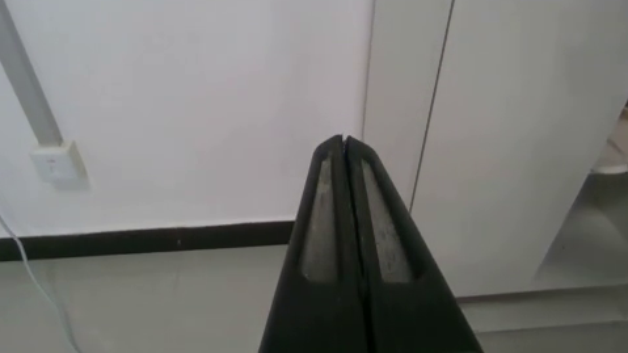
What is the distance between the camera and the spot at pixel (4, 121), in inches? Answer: roughly 24.3 in
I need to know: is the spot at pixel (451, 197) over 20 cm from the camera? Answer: yes
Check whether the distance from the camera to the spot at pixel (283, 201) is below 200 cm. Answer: yes
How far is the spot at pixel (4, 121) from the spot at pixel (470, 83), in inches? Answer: roughly 25.3 in
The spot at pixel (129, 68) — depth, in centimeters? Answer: roughly 59.6 cm
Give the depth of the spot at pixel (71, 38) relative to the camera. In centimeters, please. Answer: roughly 56.2 cm
